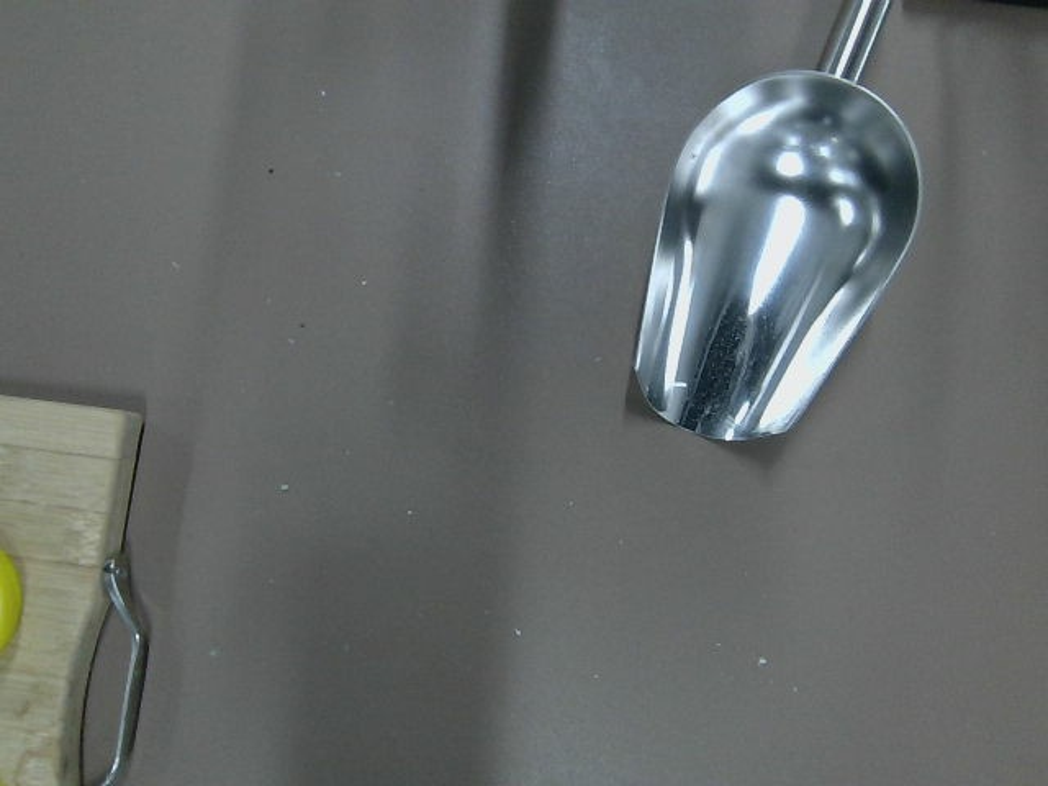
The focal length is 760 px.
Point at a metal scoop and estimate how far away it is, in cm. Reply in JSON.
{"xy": [795, 195], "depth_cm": 31.2}
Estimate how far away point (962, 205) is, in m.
0.34
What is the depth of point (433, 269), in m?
0.34
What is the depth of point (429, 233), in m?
0.34
